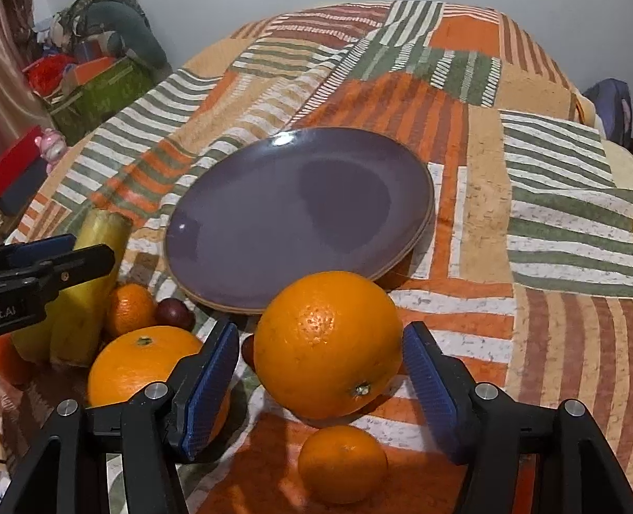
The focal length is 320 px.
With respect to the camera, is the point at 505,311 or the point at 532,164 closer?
the point at 505,311

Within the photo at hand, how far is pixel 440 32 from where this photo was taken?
411 mm

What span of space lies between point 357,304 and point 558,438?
0.262 ft

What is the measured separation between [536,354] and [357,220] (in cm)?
13.8

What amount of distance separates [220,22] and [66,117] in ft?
2.889

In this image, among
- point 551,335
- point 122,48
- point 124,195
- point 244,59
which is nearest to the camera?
point 551,335

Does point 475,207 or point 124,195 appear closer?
point 475,207

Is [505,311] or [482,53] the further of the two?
[482,53]

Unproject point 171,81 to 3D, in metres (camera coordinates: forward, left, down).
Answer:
(0.412, 0.227, -0.272)

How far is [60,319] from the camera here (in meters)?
0.152

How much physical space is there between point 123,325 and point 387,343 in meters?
0.152

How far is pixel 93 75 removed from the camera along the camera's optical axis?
102.1cm

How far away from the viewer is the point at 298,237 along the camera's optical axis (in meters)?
0.212

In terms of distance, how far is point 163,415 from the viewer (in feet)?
0.221

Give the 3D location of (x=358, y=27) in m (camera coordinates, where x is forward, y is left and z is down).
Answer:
(0.455, -0.073, -0.399)

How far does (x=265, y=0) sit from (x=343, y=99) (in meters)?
1.178

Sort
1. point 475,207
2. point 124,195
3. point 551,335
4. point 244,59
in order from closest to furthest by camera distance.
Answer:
point 551,335, point 475,207, point 124,195, point 244,59

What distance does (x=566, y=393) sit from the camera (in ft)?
0.375

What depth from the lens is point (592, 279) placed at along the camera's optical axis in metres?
0.151

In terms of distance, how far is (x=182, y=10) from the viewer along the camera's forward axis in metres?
1.079

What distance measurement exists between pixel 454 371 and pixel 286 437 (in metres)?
0.086

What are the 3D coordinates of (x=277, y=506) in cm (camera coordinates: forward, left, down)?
(10.1, 1.6, 10.1)

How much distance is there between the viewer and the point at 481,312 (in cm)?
14.8
